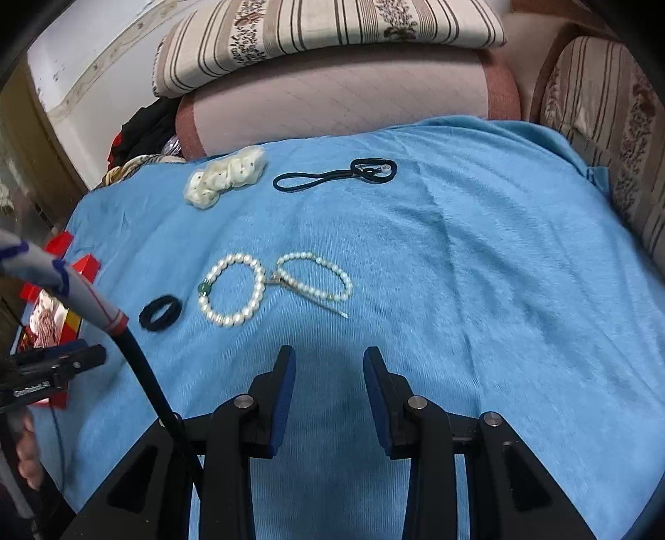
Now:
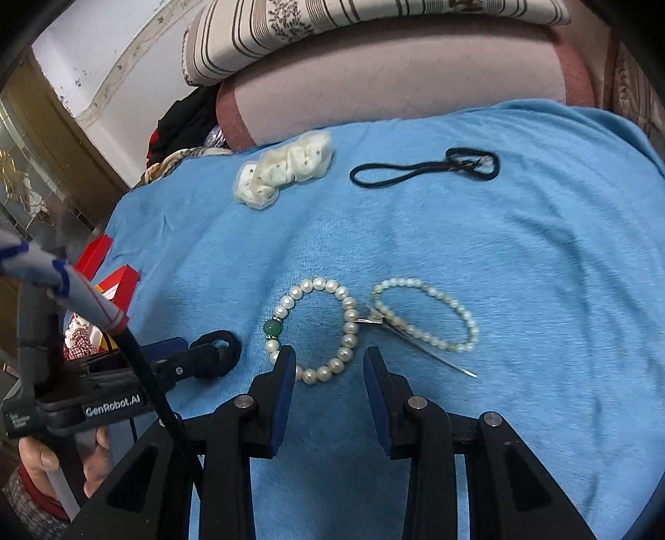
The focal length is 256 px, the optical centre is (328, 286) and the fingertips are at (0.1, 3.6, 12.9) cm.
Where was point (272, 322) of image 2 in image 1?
[203, 285]
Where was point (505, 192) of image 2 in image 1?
[394, 190]
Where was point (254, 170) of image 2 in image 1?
[201, 177]
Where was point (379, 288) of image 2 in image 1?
[281, 259]
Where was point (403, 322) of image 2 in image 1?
[296, 281]
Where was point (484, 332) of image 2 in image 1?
[358, 287]
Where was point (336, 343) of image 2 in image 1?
[248, 297]
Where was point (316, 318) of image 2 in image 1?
[235, 281]
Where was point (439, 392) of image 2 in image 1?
[321, 329]
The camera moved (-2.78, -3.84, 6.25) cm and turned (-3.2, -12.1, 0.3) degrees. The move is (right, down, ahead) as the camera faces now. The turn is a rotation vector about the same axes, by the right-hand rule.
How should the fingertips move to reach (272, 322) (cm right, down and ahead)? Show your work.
Same point in image 1: (203, 285)
Lens distortion: small
Without the rotation = (203, 285) rotated by (3.2, 12.1, -0.3) degrees = (264, 272)
Parallax in y = 272 - 322 = -50 px
Pixels from centre = 272 - 286 = -14 px
Depth = (focal length × move down - pixels from centre × move ahead) / parallax = (256 × (-3.84) - (-14) × 6.25) / (-50) = (-983.04 - (-87.5)) / (-50) = -895.54 / (-50) = 17.9 cm
Right of the camera = (x - centre x) × depth / focal length = (272 - 328) × 17.9 / 256 = -3.9 cm
Down from the camera = (y - centre y) × depth / focal length = (322 - 286) × 17.9 / 256 = 2.5 cm
Offset = (right, down, depth) - fingertips = (-3.9, 2.5, 17.9) - (0.1, 3.6, 12.9) = (-4.0, -1.1, 5.0) cm
Between the fingers? no
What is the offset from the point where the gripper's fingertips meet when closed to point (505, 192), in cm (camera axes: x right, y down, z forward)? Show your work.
Same point in image 1: (394, 190)
Lens distortion: too large to triangulate
Estimated depth ≈ 17.1 cm
Right of the camera ≈ 15.3 cm
Down from the camera ≈ -8.2 cm
Offset = (right, down, depth) - fingertips = (15.3, -8.2, 17.1) - (0.1, 3.6, 12.9) = (15.2, -11.8, 4.2) cm
Between the fingers? no
